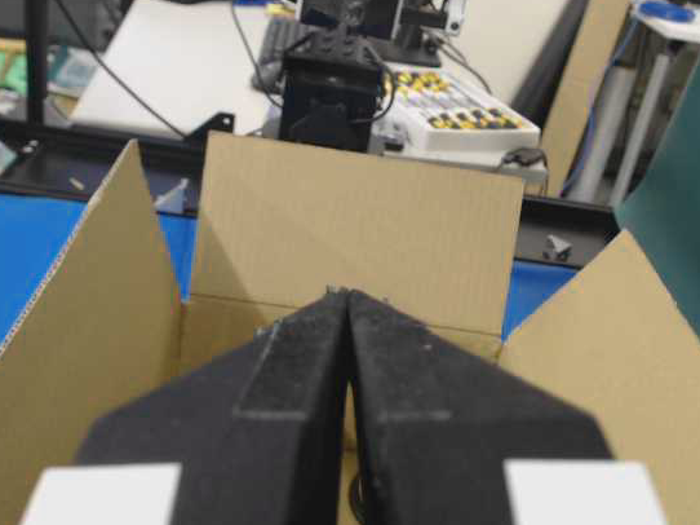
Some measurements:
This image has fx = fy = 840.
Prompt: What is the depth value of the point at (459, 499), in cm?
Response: Looks like 7.9 centimetres.

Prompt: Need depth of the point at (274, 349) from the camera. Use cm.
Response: About 12.1 centimetres from the camera.

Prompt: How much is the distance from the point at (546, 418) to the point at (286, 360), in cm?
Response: Roughly 3.9 centimetres.

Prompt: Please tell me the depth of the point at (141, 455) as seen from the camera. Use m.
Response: Approximately 0.087 metres.

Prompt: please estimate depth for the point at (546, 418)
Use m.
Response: It's roughly 0.095 metres from the lens.

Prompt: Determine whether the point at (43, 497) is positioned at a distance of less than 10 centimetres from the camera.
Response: Yep

